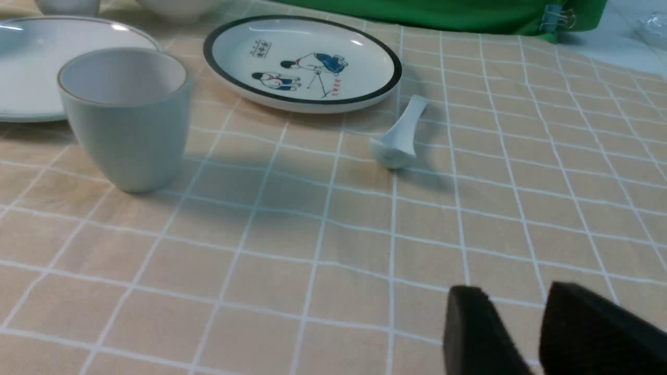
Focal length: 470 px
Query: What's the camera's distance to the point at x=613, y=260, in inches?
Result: approx. 13.2 inches
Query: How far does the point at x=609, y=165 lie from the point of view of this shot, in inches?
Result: approx. 16.9 inches
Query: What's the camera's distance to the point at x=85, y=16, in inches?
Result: approx. 18.6 inches
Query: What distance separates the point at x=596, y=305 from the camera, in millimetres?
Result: approx. 101 millimetres
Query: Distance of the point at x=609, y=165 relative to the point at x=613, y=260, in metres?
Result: approx. 0.129 metres
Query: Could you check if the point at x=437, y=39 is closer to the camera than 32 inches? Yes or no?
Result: yes
